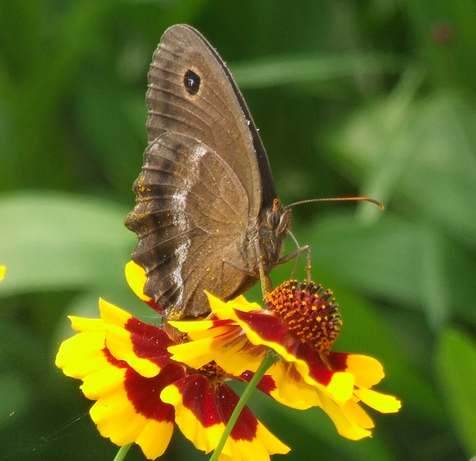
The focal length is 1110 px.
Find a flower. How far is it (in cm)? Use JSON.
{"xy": [297, 349], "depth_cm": 14.9}
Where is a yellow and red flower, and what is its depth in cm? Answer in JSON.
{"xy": [158, 387], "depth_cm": 15.0}
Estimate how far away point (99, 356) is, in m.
0.148
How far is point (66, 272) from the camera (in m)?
0.217
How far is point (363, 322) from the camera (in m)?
0.216
